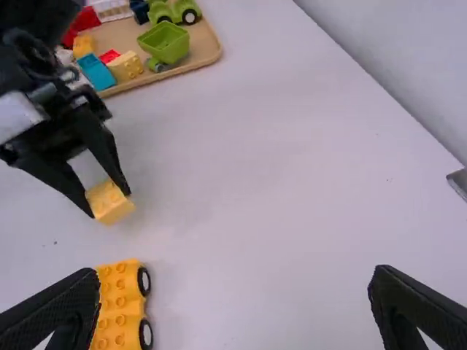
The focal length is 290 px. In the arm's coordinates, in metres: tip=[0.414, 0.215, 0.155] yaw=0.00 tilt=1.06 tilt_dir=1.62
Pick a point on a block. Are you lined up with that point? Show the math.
Block: pixel (109, 203)
Spot straight below the gripper: (257, 340)
Gap right in the picture ≈ -0.129 m
Gap up in the picture ≈ 0.107 m
Picture right, in the arm's axes = (cos(yaw), sin(yaw)) = (cos(0.00), sin(0.00)) = (1.000, 0.000)
Picture up, in the arm's axes = (-sin(yaw), cos(yaw)) = (0.000, 1.000)
Move = gap right · picture right + gap up · picture up = -0.129 · (1.000, 0.000) + 0.107 · (0.000, 1.000) = (-0.129, 0.107) m
New position = tip + move = (0.414, 0.215) + (-0.129, 0.107) = (0.285, 0.322) m
Length of the move = √((-0.129)² + 0.107²) = 0.168 m
Lined up (within 0.02 m)? 0.168 ≥ 0.02, so no
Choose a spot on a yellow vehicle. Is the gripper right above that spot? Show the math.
Yellow vehicle: pixel (124, 328)
Spot straight below the gripper: (257, 340)
Gap right in the picture ≈ -0.114 m
Gap up in the picture ≈ 0.008 m
Picture right, in the arm's axes = (cos(yaw), sin(yaw)) = (cos(0.00), sin(0.00)) = (1.000, 0.000)
Picture up, in the arm's axes = (-sin(yaw), cos(yaw)) = (0.000, 1.000)
Move = gap right · picture right + gap up · picture up = -0.114 · (1.000, 0.000) + 0.008 · (0.000, 1.000) = (-0.114, 0.008) m
New position = tip + move = (0.414, 0.215) + (-0.114, 0.008) = (0.300, 0.223) m
Length of the move = √((-0.114)² + 0.008²) = 0.114 m
Lined up (within 0.02 m)? 0.114 ≥ 0.02, so no
